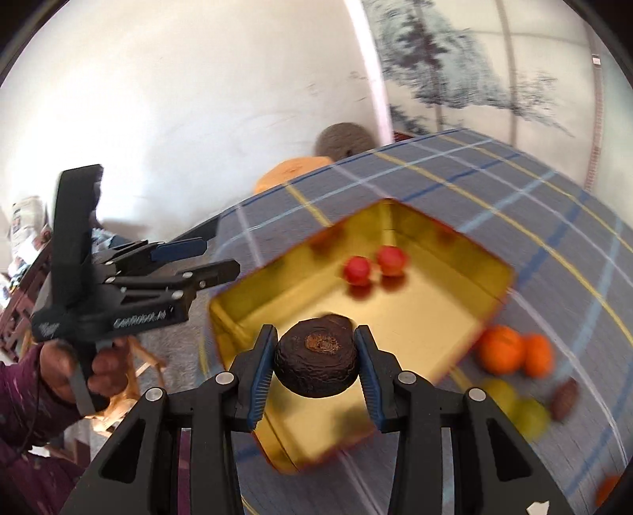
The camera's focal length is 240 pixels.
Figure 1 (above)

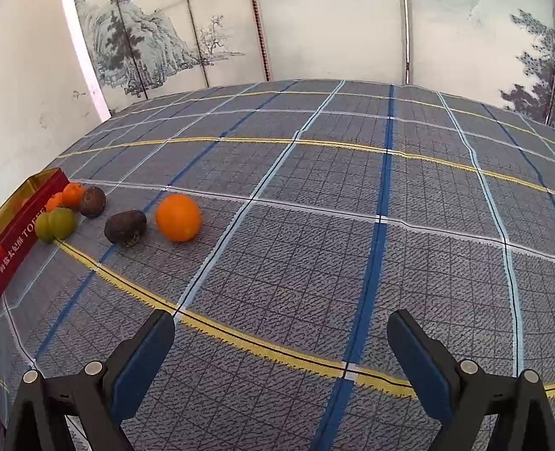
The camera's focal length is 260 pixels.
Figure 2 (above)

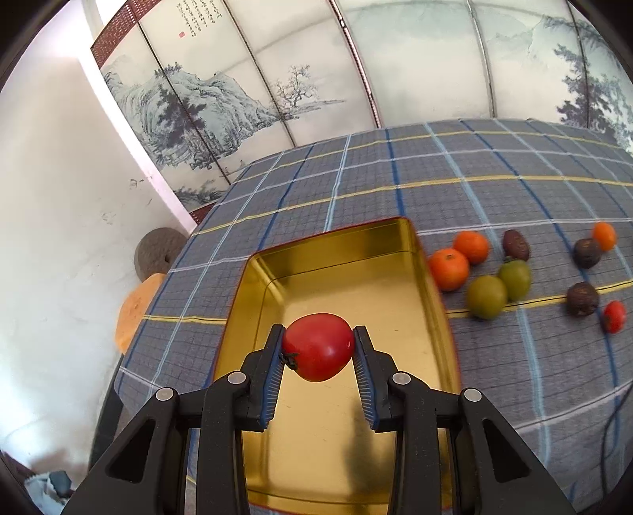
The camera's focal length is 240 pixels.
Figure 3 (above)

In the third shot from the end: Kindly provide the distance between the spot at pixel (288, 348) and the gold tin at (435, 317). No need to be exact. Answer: A string stretched from the spot at pixel (288, 348) to the gold tin at (435, 317) would measure 6 in.
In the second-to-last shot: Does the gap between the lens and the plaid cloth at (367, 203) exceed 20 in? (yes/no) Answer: no
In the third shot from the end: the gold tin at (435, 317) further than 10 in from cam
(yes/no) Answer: no
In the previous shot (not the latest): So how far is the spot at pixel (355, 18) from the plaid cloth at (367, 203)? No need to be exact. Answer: distance from the spot at pixel (355, 18) to the plaid cloth at (367, 203) is roughly 30 in
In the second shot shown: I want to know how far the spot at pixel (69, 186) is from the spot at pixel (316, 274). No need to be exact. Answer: Between the spot at pixel (69, 186) and the spot at pixel (316, 274), the distance is 13 in.
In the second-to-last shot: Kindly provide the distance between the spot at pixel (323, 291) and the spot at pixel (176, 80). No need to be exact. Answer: The distance separating the spot at pixel (323, 291) and the spot at pixel (176, 80) is roughly 58 in.
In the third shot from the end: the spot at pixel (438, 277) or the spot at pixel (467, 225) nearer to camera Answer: Weighing the spot at pixel (438, 277) against the spot at pixel (467, 225) for camera distance, the nearer is the spot at pixel (438, 277).
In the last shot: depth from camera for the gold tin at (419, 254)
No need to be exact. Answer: The distance between the lens and the gold tin at (419, 254) is 8 in.
